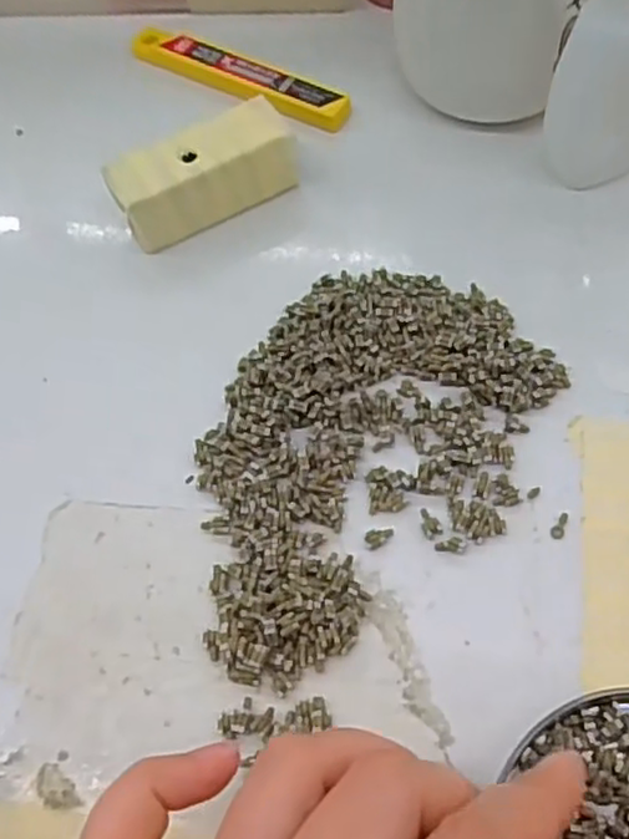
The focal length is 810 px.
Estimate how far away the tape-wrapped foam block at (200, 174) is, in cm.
30.0
